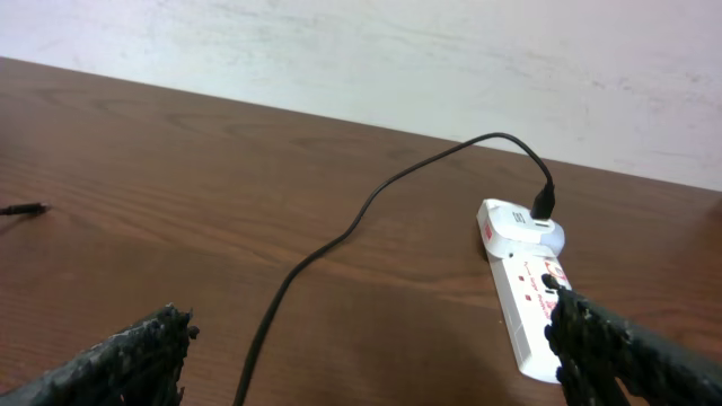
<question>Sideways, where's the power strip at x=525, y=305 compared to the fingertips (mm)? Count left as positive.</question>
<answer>-136</answer>
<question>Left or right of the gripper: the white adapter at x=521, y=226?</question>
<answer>right</answer>
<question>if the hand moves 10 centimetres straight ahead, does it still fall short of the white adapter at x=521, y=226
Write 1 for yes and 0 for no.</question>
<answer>1</answer>
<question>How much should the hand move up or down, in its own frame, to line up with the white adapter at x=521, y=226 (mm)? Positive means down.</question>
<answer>86</answer>
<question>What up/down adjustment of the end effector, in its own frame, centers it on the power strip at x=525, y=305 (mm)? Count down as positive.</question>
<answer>130</answer>
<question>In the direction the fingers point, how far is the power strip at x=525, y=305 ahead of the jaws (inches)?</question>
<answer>6.5</answer>
